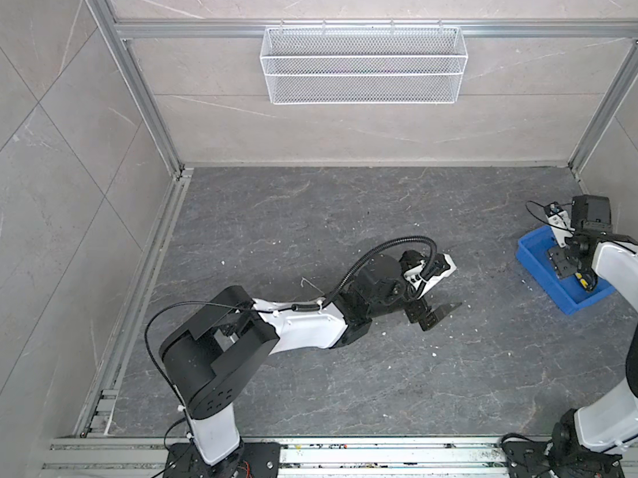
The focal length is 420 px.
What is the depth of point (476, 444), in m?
0.784
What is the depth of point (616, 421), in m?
0.560
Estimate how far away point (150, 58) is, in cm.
101.1
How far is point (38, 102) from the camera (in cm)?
74.2
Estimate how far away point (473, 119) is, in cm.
114.6
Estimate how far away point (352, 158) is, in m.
1.263
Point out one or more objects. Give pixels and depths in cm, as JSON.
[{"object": "white wire mesh basket", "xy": [295, 72], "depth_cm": 95.9}]
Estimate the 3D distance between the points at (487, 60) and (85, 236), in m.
0.980
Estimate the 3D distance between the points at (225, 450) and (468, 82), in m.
0.923
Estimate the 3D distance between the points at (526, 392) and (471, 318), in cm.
17.7
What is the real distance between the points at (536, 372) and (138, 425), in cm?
78.9
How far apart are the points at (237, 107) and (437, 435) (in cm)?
89.5
